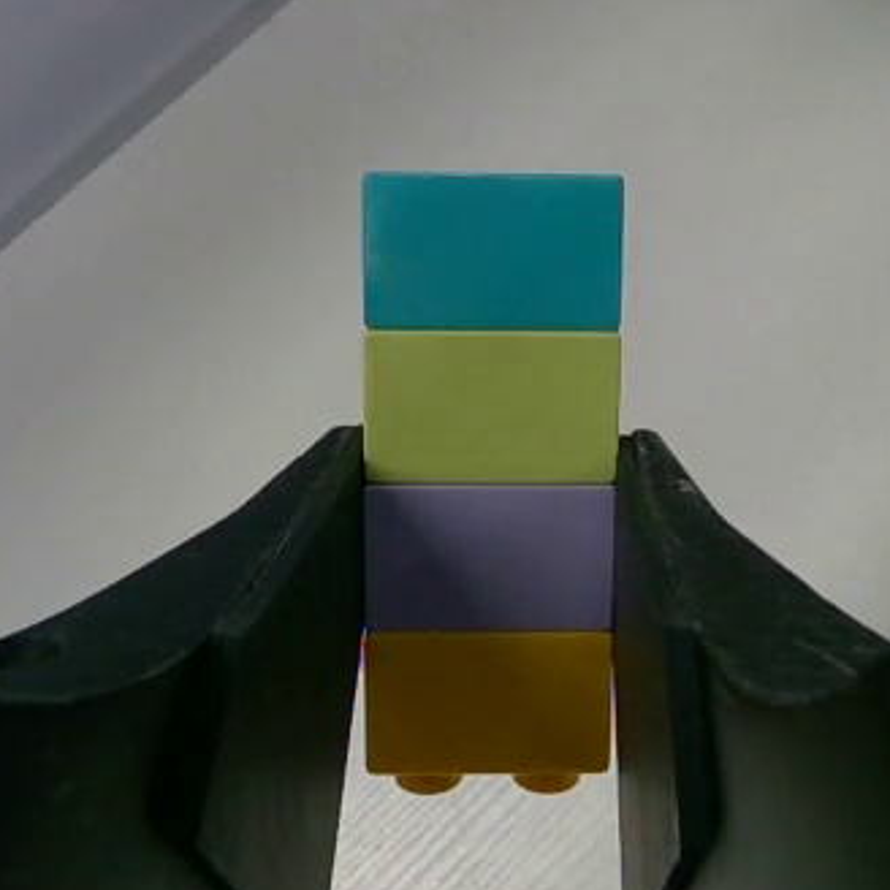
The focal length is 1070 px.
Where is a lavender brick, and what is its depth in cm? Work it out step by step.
Position in the image: (457, 557)
Edges: (488, 487), (488, 630)
Apparent size = 630 - 487 = 143 px
Actual size ≈ 1.8 cm
Depth = focal length · actual size / apparent size = 1070 · 1.8 / 143 = 13.5 cm
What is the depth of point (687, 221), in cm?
41.0
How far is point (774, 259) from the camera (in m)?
0.394
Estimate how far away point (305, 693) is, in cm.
10.5
